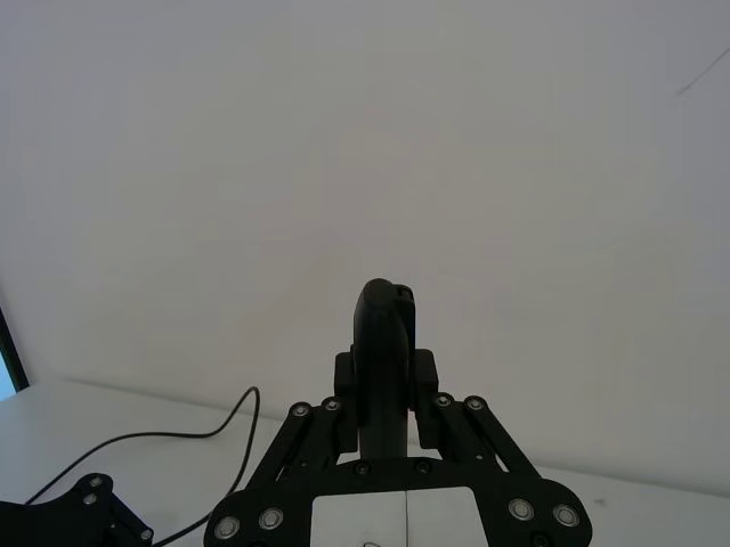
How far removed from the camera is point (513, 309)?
0.445 m

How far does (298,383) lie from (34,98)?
478 mm

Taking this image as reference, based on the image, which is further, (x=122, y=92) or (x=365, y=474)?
(x=122, y=92)

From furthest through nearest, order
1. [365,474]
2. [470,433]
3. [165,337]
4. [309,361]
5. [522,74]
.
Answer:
[165,337] → [309,361] → [522,74] → [470,433] → [365,474]

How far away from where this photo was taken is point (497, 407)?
19.19 inches

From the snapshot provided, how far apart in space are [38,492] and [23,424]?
0.169 meters

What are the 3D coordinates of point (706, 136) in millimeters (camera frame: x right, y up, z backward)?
(266, 108, -348)

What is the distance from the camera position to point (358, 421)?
0.512 feet

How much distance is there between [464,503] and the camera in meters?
0.102

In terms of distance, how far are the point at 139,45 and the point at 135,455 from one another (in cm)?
46.2

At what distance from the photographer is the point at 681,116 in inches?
13.74

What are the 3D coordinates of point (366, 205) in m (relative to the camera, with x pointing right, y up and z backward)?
(-0.001, 0.069, -0.457)

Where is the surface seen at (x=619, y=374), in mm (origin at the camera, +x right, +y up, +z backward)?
(246, -98, -432)

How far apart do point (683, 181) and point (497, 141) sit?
153mm

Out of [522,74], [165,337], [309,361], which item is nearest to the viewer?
[522,74]

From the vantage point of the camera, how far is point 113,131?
1.720 ft

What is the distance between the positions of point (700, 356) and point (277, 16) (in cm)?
50.1

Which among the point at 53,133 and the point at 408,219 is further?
the point at 53,133

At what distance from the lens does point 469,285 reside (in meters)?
0.451

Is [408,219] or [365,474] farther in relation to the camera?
[408,219]

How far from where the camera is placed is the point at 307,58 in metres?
0.423

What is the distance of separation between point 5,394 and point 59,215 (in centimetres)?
39.0

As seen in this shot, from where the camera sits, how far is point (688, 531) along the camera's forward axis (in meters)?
0.382
